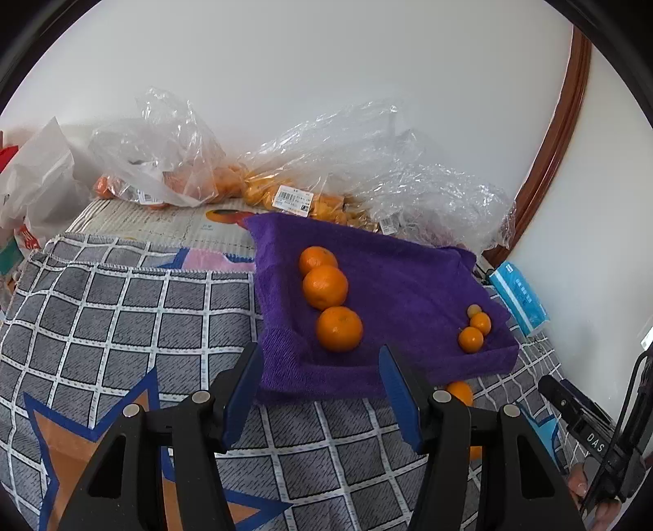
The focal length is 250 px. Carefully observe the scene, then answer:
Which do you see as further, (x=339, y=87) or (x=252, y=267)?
(x=339, y=87)

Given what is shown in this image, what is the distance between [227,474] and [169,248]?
0.738ft

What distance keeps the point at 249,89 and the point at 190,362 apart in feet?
1.320

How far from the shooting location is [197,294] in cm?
20.8

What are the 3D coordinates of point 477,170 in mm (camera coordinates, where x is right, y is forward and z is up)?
(379, 483, 277)

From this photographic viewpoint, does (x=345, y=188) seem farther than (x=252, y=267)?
Yes

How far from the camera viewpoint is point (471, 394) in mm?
196

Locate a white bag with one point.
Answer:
[37, 184]

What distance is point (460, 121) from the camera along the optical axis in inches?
15.50

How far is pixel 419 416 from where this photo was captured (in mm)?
67

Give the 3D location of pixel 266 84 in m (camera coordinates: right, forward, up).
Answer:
(-0.091, 0.306, 0.325)

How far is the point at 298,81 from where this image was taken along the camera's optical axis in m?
0.313

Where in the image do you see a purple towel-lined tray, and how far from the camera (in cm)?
(408, 286), 33.0 cm

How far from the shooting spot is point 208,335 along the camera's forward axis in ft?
0.595

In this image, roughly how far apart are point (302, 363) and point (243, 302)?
3.51 inches

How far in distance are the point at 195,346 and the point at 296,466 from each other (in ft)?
0.373

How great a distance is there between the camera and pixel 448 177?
33.4cm

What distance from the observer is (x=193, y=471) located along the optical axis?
43 millimetres

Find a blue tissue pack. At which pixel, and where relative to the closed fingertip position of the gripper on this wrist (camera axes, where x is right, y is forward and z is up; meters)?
[518,298], offset (0.383, 0.250, 0.006)

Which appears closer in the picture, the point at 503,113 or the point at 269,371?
the point at 269,371
